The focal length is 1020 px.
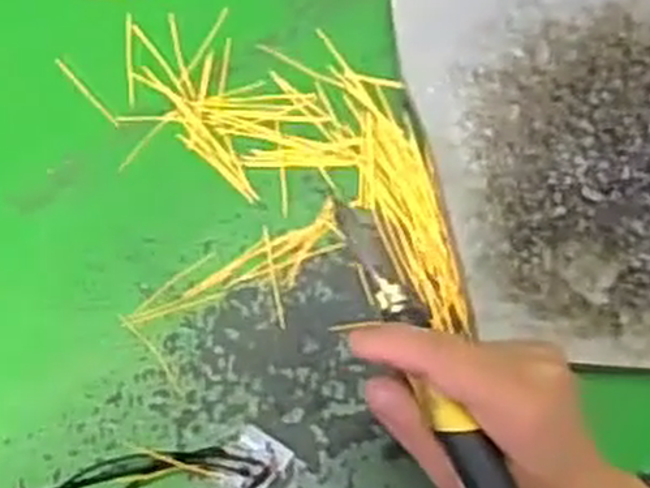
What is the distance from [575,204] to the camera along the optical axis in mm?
525

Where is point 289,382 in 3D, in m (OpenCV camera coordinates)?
(-0.017, 0.066, 0.486)

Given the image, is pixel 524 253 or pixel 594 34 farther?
pixel 594 34

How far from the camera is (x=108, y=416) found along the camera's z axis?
1.532ft

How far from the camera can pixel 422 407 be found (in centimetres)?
42.4

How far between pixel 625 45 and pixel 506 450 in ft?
0.822

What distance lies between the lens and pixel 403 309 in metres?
0.439

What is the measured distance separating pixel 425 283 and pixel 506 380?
11.1 cm

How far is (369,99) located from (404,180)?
0.048 metres

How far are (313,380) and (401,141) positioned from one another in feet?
0.437

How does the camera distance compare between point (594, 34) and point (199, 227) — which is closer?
point (199, 227)

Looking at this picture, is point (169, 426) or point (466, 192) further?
point (466, 192)

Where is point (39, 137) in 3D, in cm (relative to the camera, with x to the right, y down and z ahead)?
(-14.6, -5.5, 51.7)

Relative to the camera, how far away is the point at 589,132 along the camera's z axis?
54.0 cm

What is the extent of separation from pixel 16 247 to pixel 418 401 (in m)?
0.214

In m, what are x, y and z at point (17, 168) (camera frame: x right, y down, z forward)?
(-0.156, -0.039, 0.509)

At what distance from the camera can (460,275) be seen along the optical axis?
1.673ft

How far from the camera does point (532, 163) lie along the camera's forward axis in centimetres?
52.9

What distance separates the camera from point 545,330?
1.637ft

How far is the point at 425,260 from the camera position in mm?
516

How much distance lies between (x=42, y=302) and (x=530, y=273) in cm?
23.6
